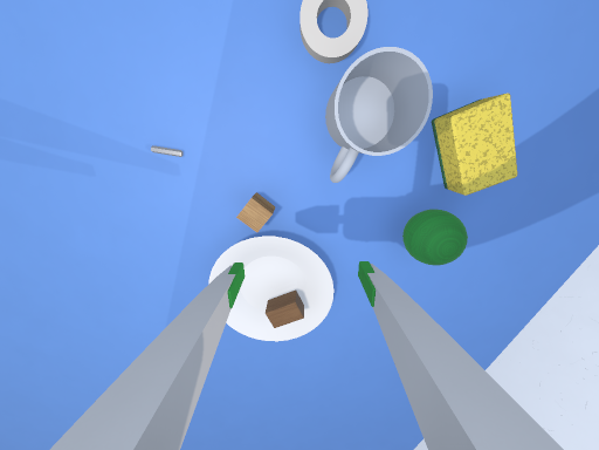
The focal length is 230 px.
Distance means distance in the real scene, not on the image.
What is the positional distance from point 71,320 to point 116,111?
0.339 m

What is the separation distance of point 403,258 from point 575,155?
0.229 metres

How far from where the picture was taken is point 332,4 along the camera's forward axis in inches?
8.81

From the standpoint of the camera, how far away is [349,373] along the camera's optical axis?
403mm

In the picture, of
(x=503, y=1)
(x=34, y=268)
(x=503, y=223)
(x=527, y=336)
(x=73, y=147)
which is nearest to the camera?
(x=503, y=1)

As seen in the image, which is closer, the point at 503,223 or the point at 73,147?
the point at 73,147

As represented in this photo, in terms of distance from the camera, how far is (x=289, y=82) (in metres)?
0.251

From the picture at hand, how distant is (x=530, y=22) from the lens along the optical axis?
0.757 ft

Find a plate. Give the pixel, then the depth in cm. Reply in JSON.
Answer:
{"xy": [275, 279], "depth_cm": 33.4}

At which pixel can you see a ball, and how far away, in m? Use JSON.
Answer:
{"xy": [435, 237], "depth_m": 0.246}

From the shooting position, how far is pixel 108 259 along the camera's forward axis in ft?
1.083

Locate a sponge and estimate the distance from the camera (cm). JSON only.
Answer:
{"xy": [476, 144], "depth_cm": 23.4}

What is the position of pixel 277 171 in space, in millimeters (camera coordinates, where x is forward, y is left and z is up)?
(284, 27, 66)

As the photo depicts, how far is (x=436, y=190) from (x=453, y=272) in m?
0.128

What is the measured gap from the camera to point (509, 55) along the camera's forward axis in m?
0.240

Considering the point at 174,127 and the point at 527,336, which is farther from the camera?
the point at 527,336

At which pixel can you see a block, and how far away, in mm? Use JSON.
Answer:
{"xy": [256, 212], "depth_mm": 271}

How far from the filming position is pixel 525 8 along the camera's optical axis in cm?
22.7

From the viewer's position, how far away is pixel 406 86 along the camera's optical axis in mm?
214

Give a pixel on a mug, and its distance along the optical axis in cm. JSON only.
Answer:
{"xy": [378, 106], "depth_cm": 25.5}

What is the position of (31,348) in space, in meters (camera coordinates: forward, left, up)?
(0.392, 0.457, -0.210)

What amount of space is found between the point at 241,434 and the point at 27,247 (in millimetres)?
494
